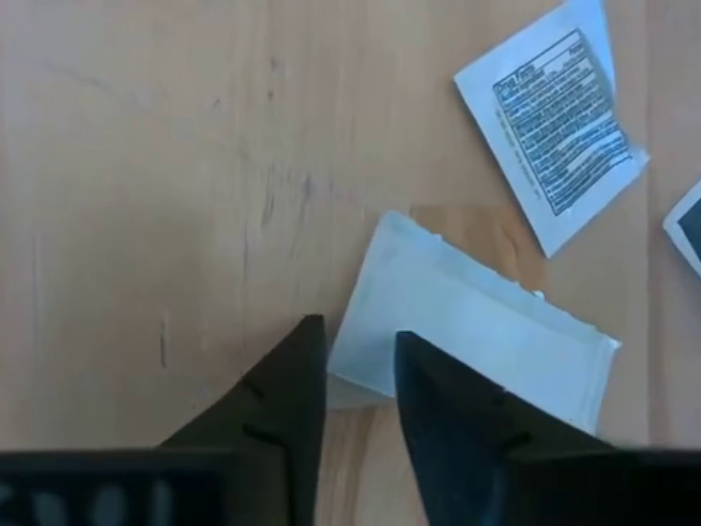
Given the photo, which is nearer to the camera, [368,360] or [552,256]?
[368,360]

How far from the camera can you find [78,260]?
8.5cm

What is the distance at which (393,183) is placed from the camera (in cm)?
11.3

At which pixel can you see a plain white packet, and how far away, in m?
(473, 336), 0.124 m

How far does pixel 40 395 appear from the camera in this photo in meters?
0.083

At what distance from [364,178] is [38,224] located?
0.220ft

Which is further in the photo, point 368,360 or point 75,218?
point 368,360

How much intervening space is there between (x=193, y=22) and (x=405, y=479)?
11.4cm

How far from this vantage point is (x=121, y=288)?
0.088 meters

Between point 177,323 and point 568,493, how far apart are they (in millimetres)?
73

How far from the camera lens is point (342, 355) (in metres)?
0.109

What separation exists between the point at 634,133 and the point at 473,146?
6.0 centimetres

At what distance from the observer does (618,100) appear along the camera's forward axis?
0.472 feet

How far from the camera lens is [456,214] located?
12.1 centimetres

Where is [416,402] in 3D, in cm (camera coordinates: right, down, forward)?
(1.2, 2.6, 8.9)

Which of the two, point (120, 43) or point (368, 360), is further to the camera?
point (368, 360)

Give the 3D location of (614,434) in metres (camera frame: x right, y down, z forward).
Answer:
(0.080, 0.053, 0.150)

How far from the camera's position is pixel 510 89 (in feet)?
0.410
